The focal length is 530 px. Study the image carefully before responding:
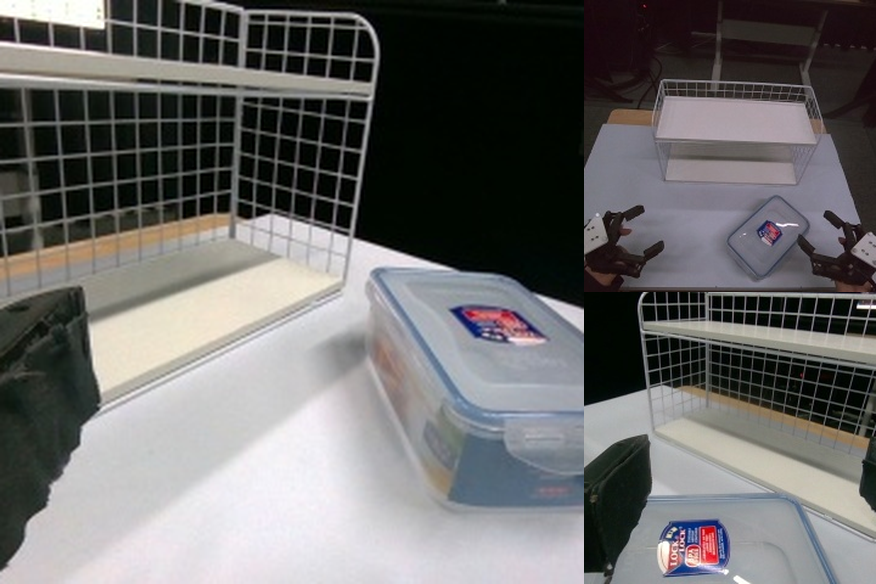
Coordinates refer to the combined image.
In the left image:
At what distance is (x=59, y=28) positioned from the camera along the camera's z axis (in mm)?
462

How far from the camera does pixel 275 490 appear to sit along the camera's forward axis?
279 millimetres

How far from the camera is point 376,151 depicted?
2.666ft

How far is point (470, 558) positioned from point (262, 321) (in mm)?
238

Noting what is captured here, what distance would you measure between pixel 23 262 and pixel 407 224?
1.780ft

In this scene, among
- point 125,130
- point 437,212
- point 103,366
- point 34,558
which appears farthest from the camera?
point 437,212

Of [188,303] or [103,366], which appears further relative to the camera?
[188,303]

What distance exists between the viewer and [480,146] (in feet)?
2.39

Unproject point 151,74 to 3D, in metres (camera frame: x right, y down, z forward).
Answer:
(-0.074, -0.115, 0.279)

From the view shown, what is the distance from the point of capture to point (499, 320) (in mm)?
339

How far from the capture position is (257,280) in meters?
0.50

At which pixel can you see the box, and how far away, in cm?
(493, 390), 26.1 cm

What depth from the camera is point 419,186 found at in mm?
789

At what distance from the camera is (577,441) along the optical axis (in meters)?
0.25

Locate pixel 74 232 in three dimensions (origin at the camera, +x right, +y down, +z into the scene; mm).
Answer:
(-216, -59, 525)

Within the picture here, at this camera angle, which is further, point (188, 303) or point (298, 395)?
point (188, 303)

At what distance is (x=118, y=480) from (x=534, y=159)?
25.62 inches

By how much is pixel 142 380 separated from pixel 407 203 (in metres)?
0.57
